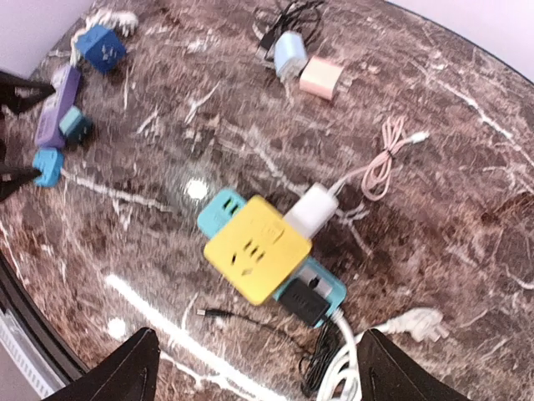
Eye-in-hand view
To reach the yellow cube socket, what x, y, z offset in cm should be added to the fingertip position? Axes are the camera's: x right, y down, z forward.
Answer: (-0.2, -1.7, 11.2)
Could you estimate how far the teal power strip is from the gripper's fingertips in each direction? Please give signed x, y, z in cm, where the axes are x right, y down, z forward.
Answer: (-4.0, -4.4, 18.7)
